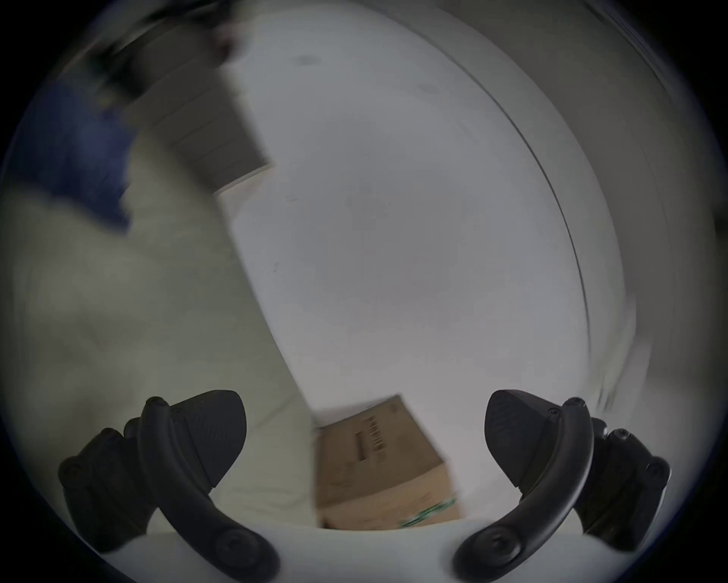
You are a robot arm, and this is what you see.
the spot at (294, 331) z-depth - 1080 millimeters.
the spot at (502, 177) z-depth - 1335 millimeters.
the spot at (220, 285) z-depth - 641 millimeters.
the spot at (474, 128) z-depth - 1322 millimeters.
the spot at (474, 325) z-depth - 1228 millimeters.
